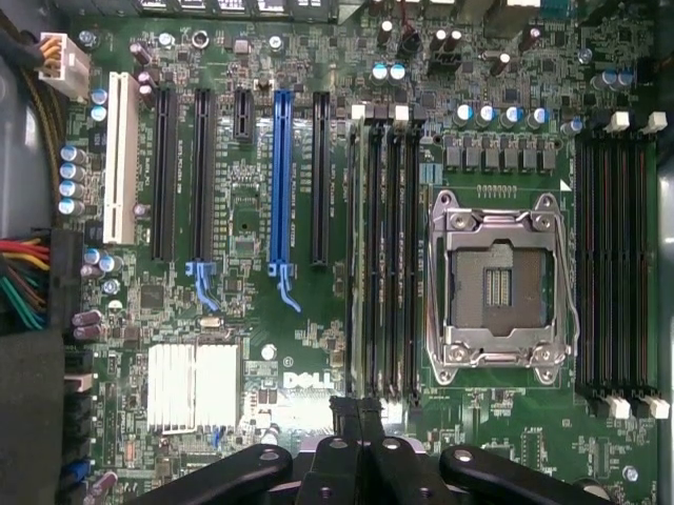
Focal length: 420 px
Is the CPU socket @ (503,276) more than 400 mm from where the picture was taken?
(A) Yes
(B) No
B
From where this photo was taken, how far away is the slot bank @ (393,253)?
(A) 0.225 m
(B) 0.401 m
A
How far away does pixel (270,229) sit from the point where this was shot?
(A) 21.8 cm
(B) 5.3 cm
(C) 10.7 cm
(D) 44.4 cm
A
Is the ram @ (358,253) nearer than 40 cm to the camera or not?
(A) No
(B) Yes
B
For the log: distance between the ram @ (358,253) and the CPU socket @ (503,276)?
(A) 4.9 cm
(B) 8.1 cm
B
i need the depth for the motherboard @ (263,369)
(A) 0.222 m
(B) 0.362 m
A
